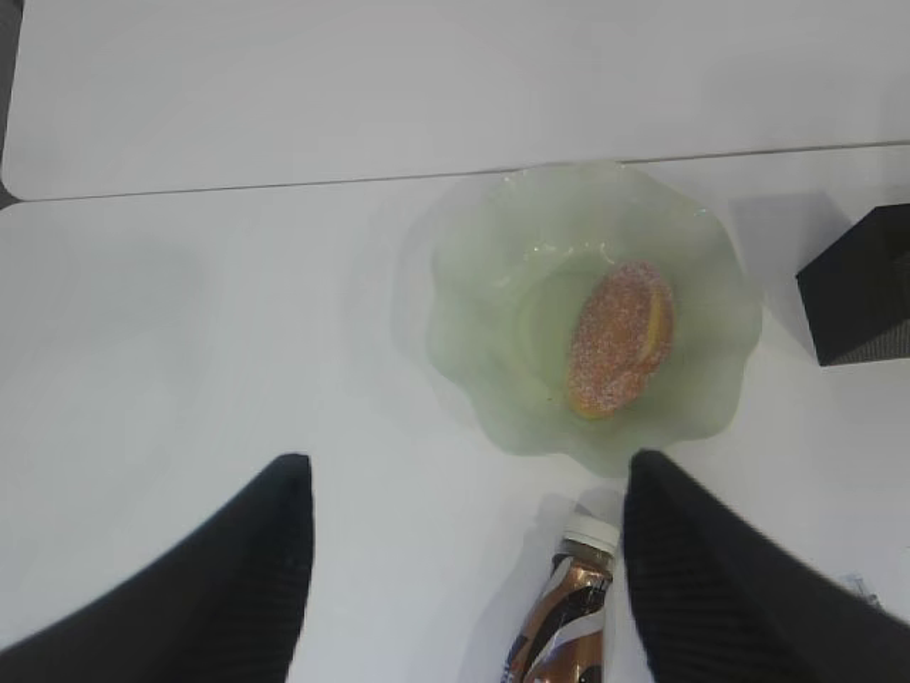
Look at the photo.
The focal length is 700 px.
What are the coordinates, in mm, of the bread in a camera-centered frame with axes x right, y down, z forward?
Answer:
106, 8, 445
